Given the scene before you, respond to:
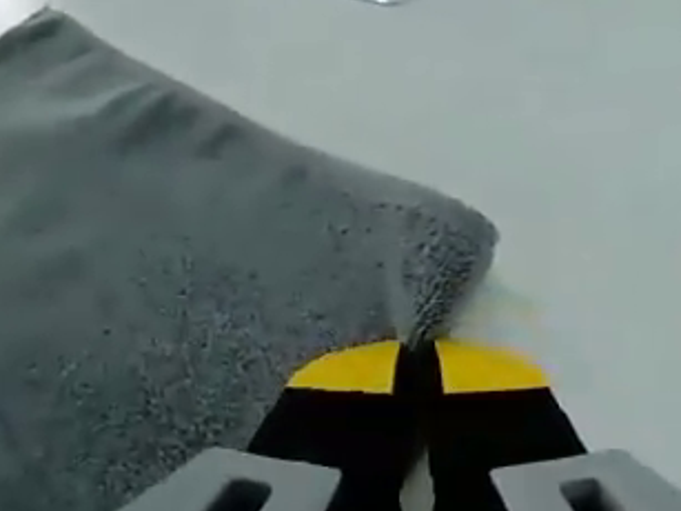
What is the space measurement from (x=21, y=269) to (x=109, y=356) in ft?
0.188

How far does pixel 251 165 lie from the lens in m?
0.169

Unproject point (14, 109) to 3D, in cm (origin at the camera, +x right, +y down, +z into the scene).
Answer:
(-17.8, -6.2, 19.9)

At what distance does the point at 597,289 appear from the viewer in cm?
14.7

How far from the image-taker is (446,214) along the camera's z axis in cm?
14.1

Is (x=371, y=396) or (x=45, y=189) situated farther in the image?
(x=45, y=189)

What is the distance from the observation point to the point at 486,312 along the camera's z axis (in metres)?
0.150

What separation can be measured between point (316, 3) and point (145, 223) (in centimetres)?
16.0

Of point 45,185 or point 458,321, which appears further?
point 45,185

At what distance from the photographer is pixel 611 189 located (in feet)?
0.536

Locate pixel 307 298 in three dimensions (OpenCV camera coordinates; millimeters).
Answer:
(-10, 13, 142)

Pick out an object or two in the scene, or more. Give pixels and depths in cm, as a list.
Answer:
- white table (671, 103): 17.9 cm
- gray towel (94, 258): 15.7 cm

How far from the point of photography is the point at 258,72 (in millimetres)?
213

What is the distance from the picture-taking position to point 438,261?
134 millimetres

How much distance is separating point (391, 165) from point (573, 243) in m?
0.076

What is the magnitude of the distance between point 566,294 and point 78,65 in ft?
0.846

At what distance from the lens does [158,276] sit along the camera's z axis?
0.499 feet

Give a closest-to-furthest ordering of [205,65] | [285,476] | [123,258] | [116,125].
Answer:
[285,476] < [123,258] < [116,125] < [205,65]
